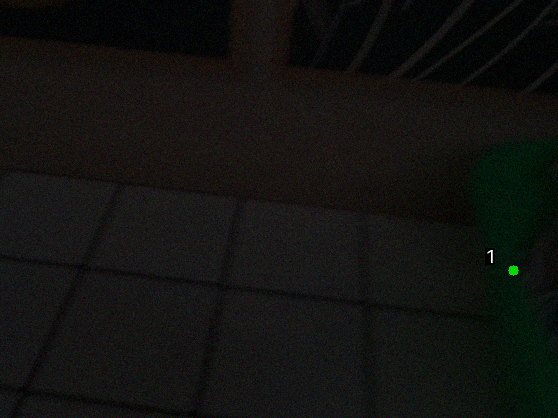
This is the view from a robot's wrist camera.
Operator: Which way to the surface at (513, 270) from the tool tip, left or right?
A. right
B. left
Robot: A
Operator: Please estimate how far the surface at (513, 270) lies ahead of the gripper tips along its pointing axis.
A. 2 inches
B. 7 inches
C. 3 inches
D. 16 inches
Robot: B
